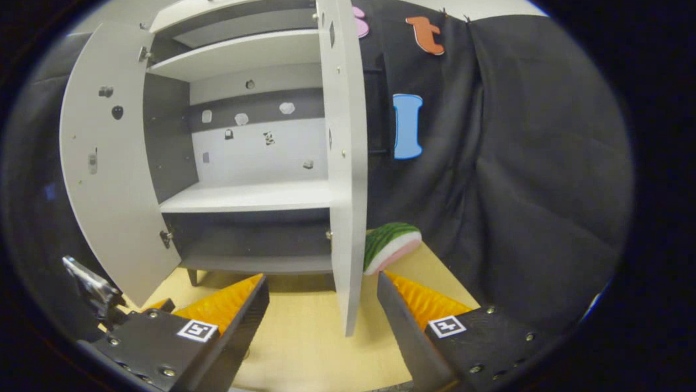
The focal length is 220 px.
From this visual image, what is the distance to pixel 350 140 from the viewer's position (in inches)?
7.58

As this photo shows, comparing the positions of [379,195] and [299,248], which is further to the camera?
[379,195]

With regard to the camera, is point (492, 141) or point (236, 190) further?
point (492, 141)

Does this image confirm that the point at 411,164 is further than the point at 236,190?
Yes

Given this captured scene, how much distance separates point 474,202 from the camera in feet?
3.224

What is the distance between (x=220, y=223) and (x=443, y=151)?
1.054 metres

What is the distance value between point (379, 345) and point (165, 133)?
0.946 meters

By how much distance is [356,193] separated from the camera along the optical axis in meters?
0.212

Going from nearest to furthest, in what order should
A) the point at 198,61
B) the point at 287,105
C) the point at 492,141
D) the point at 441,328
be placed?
the point at 441,328
the point at 198,61
the point at 287,105
the point at 492,141

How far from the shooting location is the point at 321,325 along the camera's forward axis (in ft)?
1.619

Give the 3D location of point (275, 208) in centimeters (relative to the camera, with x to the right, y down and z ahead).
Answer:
(-17.8, 3.7, 50.0)

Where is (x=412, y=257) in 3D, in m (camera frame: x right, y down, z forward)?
(0.258, 0.272, 0.772)

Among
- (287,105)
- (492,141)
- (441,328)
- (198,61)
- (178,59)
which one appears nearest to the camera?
(441,328)

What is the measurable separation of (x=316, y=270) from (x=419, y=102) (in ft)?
2.712

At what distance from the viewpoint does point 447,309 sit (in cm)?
9.2

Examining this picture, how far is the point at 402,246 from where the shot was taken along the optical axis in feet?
2.227

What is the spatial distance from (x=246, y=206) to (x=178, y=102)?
0.517 m

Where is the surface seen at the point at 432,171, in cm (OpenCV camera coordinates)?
(39.4, -12.5, 91.4)

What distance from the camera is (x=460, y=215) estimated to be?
1041 millimetres

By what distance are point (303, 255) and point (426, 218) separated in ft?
2.179

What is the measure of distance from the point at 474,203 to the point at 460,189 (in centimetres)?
13.6

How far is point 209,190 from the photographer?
1.923ft

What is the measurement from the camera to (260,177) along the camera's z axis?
2.406ft
